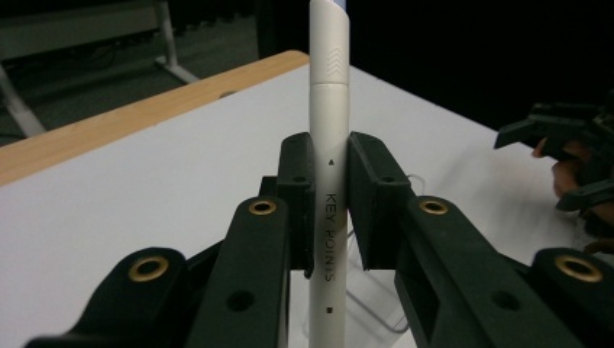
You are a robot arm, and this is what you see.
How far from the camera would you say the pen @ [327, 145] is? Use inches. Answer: Approximately 3.9 inches.
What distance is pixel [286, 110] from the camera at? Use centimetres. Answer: Around 50.7 centimetres.
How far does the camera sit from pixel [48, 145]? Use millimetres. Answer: That's 411 millimetres.
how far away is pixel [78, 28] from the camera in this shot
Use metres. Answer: Approximately 1.496 metres.
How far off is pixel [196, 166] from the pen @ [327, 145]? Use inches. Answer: Straight line: 13.0 inches.
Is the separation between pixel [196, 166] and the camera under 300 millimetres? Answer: Nope
